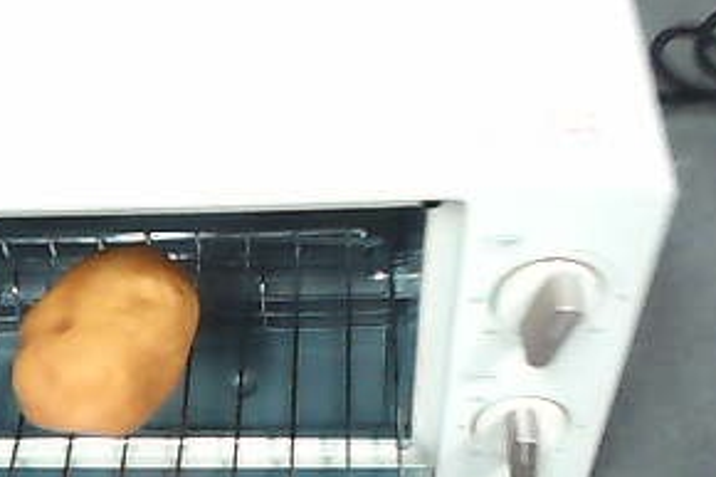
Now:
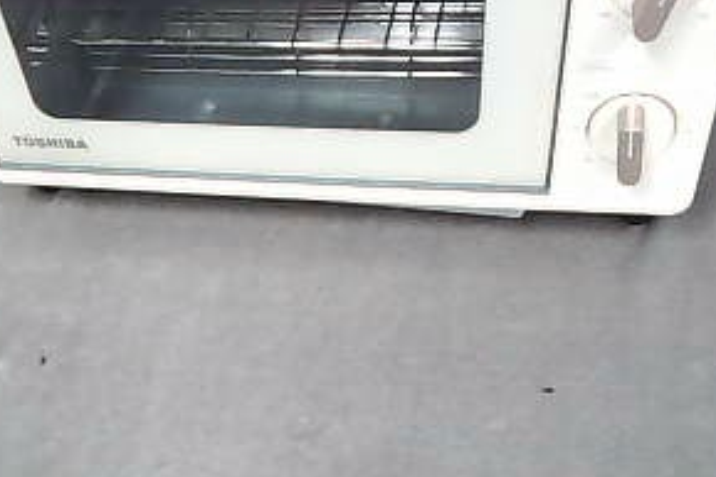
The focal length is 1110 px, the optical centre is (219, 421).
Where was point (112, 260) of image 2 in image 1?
out of view
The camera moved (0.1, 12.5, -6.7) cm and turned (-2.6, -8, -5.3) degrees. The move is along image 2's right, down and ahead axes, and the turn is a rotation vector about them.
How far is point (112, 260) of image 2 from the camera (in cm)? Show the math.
In image 1: out of view, so can't triangulate
Depth by eye ≈ 59.9 cm
